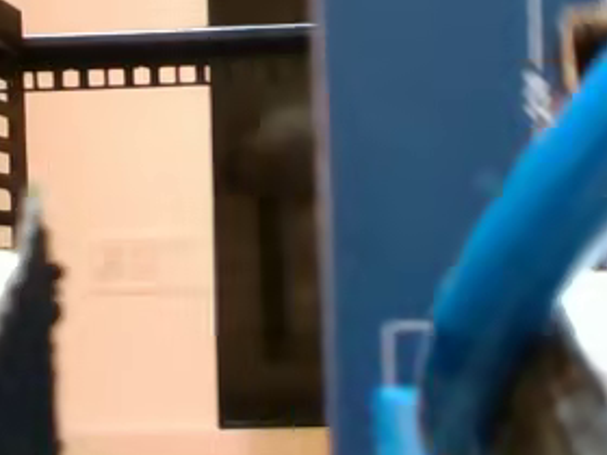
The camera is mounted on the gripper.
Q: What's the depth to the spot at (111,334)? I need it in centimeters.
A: 284.2
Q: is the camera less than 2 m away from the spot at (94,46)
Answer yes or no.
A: yes
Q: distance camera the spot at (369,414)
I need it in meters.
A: 0.140
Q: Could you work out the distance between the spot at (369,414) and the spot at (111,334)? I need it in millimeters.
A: 2743
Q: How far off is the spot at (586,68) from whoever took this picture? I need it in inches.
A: 5.3
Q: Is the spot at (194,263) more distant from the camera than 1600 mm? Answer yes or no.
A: yes
